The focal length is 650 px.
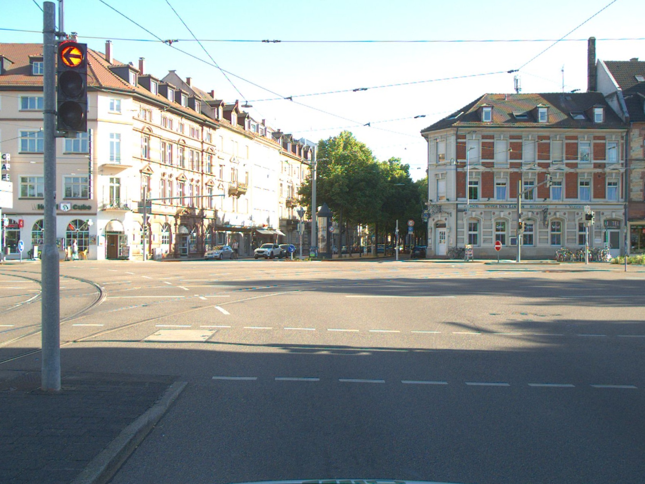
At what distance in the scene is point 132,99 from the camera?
58696mm

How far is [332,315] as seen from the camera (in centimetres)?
1267

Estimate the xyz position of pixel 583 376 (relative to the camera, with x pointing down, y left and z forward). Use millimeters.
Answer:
(1467, -2985, 7468)

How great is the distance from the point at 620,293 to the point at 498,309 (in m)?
6.09

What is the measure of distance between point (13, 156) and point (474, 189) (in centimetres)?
4258

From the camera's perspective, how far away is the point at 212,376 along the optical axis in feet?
23.1

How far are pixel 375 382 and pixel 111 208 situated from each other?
5419 cm

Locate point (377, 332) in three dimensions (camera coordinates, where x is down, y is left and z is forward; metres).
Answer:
(1.39, -0.89, 10.58)

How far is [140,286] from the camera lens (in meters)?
19.5

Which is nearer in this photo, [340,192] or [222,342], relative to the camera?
[222,342]

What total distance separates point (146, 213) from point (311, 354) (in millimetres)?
51862

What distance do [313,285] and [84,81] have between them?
1403 centimetres

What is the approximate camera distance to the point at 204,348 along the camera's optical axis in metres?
8.55

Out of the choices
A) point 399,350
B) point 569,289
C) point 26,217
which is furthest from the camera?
point 26,217

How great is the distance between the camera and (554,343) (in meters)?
9.83

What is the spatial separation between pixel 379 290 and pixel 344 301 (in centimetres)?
359

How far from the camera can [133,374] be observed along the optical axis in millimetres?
6935

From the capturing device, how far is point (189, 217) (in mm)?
69521

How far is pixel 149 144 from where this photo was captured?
203 feet

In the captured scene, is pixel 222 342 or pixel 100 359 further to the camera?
pixel 222 342

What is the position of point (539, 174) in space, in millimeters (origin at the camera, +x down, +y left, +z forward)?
(-5686, -19369, 58067)

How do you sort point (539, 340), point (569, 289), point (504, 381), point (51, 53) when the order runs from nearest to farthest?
point (51, 53)
point (504, 381)
point (539, 340)
point (569, 289)

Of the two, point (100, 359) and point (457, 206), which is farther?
point (457, 206)
